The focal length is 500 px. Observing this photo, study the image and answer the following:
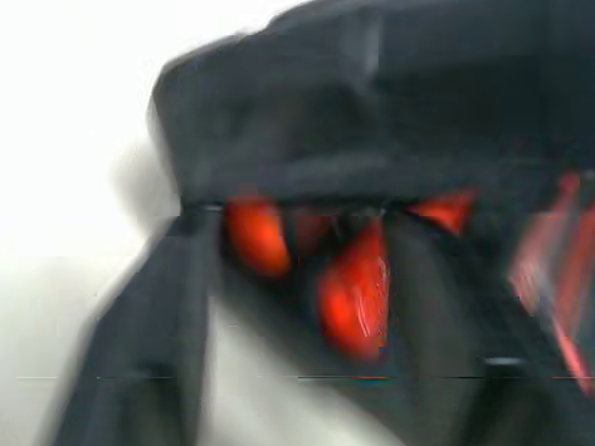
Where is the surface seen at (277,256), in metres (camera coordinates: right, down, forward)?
(-0.006, 0.009, 0.140)

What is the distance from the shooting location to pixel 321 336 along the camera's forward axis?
0.139 m

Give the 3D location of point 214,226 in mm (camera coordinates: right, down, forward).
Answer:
(-15, 1, 91)

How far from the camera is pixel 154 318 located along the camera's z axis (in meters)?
0.068

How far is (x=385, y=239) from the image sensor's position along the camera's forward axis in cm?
10.5

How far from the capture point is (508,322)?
0.069 metres

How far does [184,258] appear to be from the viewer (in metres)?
0.078

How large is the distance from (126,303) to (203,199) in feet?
0.148

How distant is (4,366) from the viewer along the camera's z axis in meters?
0.125

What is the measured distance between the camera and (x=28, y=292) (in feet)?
0.453

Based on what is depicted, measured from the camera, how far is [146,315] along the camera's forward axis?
68mm

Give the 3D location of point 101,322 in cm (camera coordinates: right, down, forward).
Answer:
(-2.7, 1.4, 6.7)

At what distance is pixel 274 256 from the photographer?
140 millimetres
